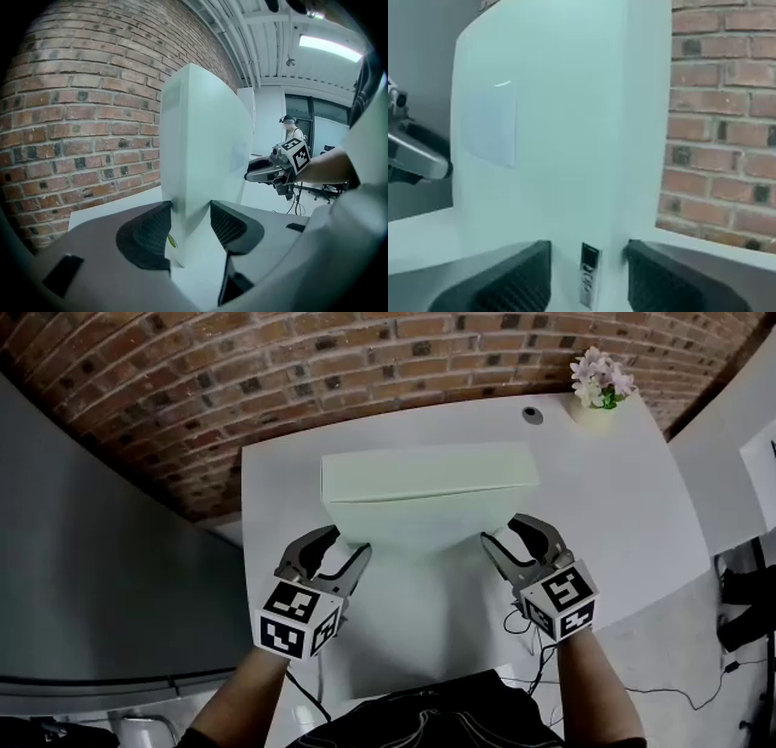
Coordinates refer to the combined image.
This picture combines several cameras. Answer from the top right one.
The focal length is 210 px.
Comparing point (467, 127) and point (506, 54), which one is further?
point (467, 127)

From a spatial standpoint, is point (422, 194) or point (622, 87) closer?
point (622, 87)

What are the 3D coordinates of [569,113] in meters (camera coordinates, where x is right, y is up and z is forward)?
(-0.006, 0.021, 0.105)

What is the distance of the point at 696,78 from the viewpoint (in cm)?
39.3

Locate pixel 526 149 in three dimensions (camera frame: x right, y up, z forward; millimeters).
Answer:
(-33, 3, 122)

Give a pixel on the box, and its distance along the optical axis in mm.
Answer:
(559, 89), 107 mm

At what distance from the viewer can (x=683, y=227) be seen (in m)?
0.447

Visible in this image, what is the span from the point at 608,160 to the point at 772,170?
43.1 cm

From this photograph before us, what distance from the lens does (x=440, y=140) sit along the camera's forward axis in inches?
10.73

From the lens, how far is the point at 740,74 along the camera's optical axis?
34.1cm

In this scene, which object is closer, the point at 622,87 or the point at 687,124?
the point at 622,87

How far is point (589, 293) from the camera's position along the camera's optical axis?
10.7 cm

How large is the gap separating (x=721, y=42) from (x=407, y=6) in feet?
3.034

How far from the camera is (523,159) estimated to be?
124mm

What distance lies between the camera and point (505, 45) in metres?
0.128

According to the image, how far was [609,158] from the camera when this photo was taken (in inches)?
3.79

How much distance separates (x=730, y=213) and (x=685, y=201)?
0.103 m

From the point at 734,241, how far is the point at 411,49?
1.064m
